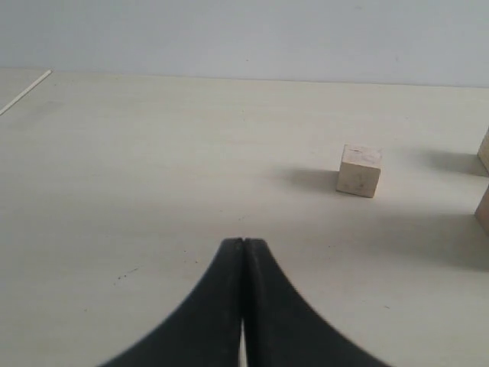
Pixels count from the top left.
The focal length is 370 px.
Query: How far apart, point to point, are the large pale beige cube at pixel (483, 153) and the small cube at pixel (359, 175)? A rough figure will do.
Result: 19 centimetres
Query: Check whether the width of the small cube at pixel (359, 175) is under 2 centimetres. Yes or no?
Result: no
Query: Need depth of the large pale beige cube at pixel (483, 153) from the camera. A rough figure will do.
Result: 47 centimetres
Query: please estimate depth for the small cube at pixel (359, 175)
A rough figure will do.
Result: 40 centimetres
